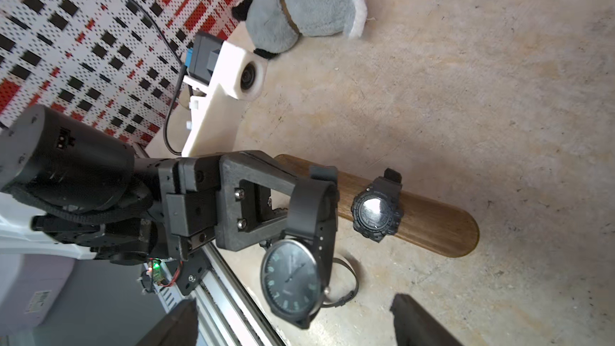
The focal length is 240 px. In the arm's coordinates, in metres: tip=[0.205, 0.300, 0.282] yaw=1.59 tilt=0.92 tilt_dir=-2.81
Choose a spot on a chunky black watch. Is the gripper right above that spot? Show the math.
Chunky black watch: at (376, 212)
Where the gripper would land: (319, 310)
Offset right in the image ≈ 0.030 m
Offset up in the image ≈ 0.081 m
Image right, in the arm's axes = (cos(yaw), sin(yaw)) = (cos(1.59), sin(1.59)) = (-0.019, 1.000)
Image up, in the arm's axes = (-sin(yaw), cos(yaw)) = (-1.000, -0.019)
Move = offset right × image right + offset up × image up = 0.030 × (-0.019, 1.000) + 0.081 × (-1.000, -0.019) = (-0.082, 0.028) m
New position = tip + move = (0.205, 0.300) + (-0.082, 0.028) = (0.123, 0.328) m
Distance to move = √((-0.082)² + 0.028²) = 0.087 m
Lined up (within 0.02 m)? 0.087 ≥ 0.02, so no
